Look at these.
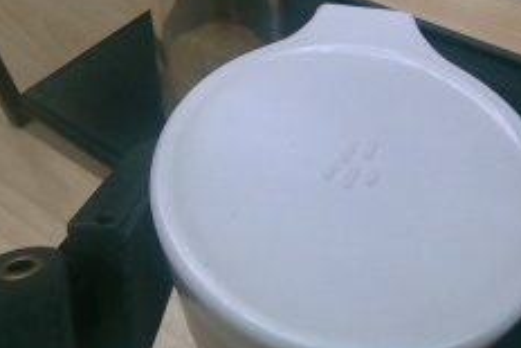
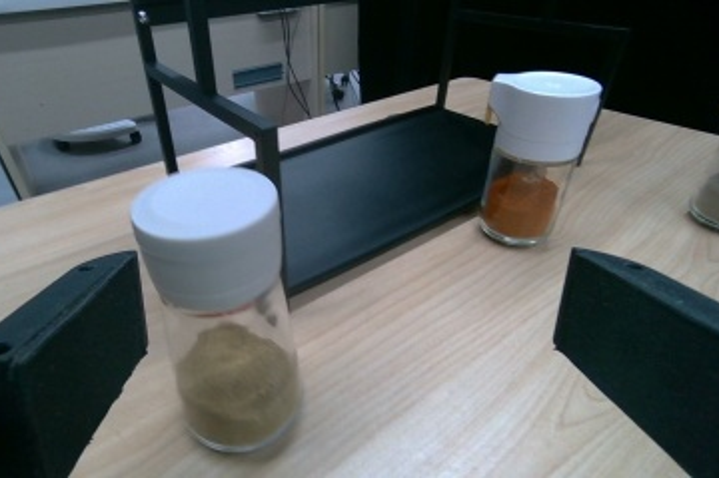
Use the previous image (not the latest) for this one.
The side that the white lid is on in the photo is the right.
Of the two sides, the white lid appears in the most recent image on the left.
